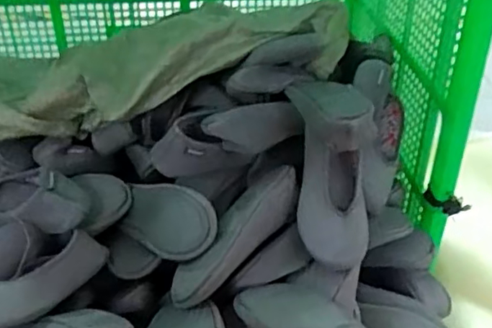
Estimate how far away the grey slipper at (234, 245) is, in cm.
78.5
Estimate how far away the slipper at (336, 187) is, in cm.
76.4
